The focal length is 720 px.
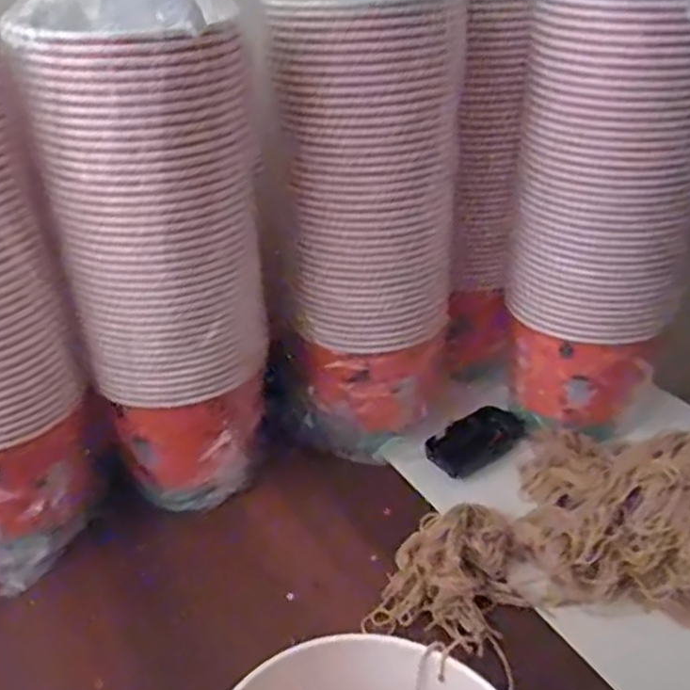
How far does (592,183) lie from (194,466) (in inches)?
18.29

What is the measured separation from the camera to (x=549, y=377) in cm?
74.3

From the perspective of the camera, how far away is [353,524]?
679 mm

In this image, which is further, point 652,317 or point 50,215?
point 652,317

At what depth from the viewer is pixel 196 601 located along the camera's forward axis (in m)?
0.604

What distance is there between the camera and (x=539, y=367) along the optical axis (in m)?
0.744

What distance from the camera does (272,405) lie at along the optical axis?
71.4 cm

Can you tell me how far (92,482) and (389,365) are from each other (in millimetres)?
315

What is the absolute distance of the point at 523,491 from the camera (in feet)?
2.331

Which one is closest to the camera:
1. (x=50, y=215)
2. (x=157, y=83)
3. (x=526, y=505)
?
(x=157, y=83)

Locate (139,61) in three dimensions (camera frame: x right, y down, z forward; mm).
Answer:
(-134, -185, 468)

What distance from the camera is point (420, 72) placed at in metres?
0.591

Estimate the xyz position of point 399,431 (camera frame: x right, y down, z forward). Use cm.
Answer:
(5.9, 9.3, 77.4)

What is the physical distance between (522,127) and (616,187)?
106mm

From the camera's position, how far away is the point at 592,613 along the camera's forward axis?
584 mm

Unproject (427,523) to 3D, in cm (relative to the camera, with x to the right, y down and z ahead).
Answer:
(7.5, 16.1, 65.0)

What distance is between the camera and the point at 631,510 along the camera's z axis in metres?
0.601

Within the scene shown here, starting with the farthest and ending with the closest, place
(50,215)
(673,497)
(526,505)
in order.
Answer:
(526,505) > (673,497) > (50,215)

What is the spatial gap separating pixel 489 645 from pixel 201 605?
0.774 ft

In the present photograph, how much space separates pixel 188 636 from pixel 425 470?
0.290 metres

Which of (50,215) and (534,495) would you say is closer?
(50,215)

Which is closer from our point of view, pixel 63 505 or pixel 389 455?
pixel 63 505

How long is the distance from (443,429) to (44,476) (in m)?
0.400
